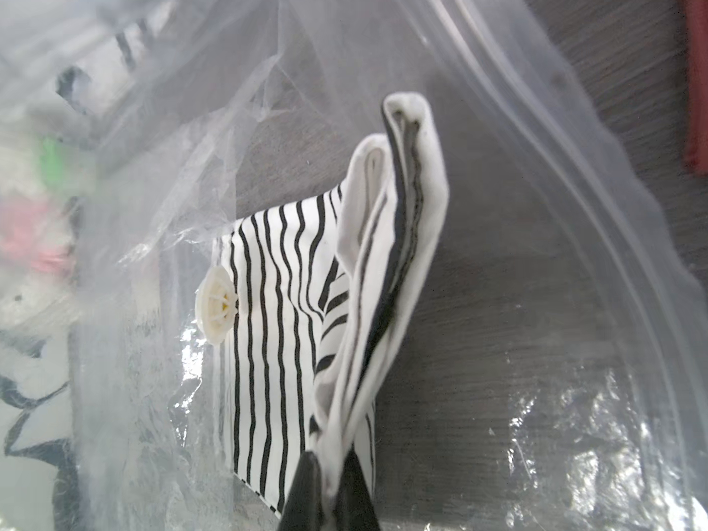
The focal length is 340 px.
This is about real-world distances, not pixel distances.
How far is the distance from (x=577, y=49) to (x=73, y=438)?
0.823 meters

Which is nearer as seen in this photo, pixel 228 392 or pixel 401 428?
pixel 401 428

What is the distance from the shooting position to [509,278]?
0.162 m

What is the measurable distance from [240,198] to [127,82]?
0.355 meters

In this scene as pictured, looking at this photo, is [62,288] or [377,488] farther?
[62,288]

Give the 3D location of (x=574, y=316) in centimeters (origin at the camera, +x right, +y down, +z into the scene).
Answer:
(9.3, 2.0, 14.6)

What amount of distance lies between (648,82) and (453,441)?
0.546 feet

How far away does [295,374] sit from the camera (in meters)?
0.212

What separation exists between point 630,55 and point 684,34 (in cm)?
1.5

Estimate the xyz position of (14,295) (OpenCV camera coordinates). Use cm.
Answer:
(-52.4, 4.4, 50.2)

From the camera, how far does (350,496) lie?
0.249ft

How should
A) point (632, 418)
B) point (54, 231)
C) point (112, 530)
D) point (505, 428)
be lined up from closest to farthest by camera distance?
1. point (632, 418)
2. point (505, 428)
3. point (112, 530)
4. point (54, 231)

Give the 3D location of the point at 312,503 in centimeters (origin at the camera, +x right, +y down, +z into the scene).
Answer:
(-0.9, 5.0, 7.4)

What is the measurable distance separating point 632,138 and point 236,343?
0.252 meters

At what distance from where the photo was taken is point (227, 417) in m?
0.268

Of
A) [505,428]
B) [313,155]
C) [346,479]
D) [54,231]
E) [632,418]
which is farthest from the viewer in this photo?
[54,231]

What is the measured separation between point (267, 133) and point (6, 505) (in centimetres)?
73.3

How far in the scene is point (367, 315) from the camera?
0.292ft

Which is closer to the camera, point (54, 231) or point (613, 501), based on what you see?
point (613, 501)

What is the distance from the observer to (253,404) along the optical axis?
9.50 inches

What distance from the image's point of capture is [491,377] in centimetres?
16.6

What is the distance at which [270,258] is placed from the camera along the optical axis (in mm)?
230

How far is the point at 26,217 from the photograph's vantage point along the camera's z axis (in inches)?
20.08
